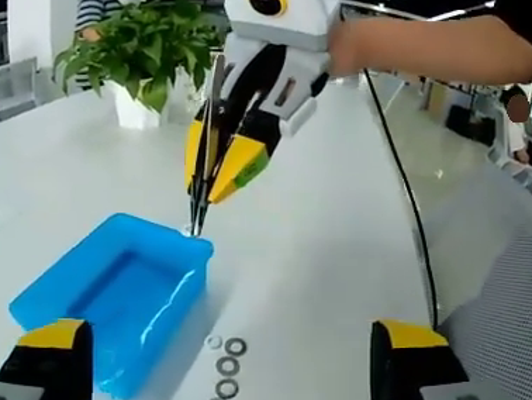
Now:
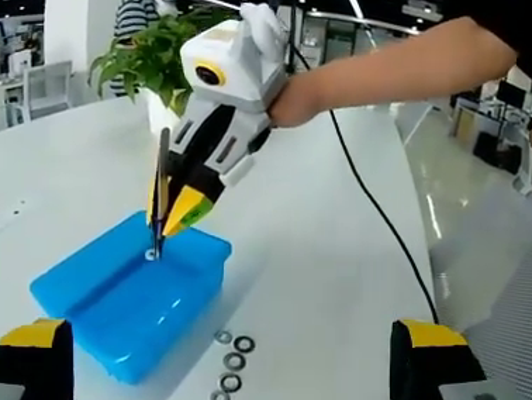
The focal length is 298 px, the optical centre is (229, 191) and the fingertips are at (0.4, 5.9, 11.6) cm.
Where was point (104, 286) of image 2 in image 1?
[84, 298]
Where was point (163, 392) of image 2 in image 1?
out of view
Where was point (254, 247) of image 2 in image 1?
[237, 244]
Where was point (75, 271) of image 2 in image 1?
[53, 285]
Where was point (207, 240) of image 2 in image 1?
[188, 240]
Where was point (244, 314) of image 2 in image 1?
[232, 316]
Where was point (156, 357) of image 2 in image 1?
[147, 369]
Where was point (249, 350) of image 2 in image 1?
[242, 352]
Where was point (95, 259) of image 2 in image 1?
[72, 271]
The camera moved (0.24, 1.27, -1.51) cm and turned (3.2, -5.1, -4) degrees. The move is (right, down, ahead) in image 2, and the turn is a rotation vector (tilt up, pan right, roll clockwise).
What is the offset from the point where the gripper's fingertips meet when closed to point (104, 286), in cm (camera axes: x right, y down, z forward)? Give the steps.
Match in image 1: (84, 298)
Lens distortion: too large to triangulate
Estimated depth ≈ 28.6 cm
Right of the camera ≈ -13.3 cm
Down from the camera ≈ 10.2 cm
Offset = (right, down, depth) − fingertips = (-13.3, 10.2, 28.6) − (0.4, 5.9, 11.6) = (-13.7, 4.3, 17.0) cm
Would closing now pinch that exact spot? no
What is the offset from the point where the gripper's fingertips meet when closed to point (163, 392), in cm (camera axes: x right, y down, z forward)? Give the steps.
Match in image 1: out of view, so can't triangulate
Estimated depth ≈ 19.4 cm
Right of the camera ≈ -5.3 cm
Down from the camera ≈ 16.0 cm
Offset = (right, down, depth) − fingertips = (-5.3, 16.0, 19.4) − (0.4, 5.9, 11.6) = (-5.7, 10.1, 7.8) cm
Would closing now pinch that exact spot? no
